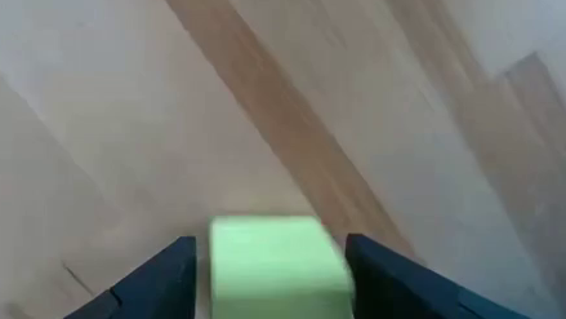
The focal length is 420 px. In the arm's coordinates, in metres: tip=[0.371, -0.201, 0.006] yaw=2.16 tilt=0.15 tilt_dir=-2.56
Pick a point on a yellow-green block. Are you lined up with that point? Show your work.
Yellow-green block: at (277, 296)
Where the gripper would land: (276, 252)
Gap right in the image ≈ -0.001 m
Gap up in the image ≈ -0.003 m
Image right, in the arm's axes = (cos(yaw), sin(yaw)) = (cos(2.16), sin(2.16)) = (-0.556, 0.831)
Image up, in the arm's axes = (-sin(yaw), cos(yaw)) = (-0.831, -0.556)
Move = gap right × image right + gap up × image up = -0.001 × (-0.556, 0.831) + (-0.003) × (-0.831, -0.556) = (0.003, 0.001) m
New position = tip + move = (0.371, -0.201) + (0.003, 0.001) = (0.374, -0.200) m
Length of the move = √(0.003² + 0.001²) = 0.003 m
Lined up (within 0.02 m)? 0.003 < 0.02, so yes
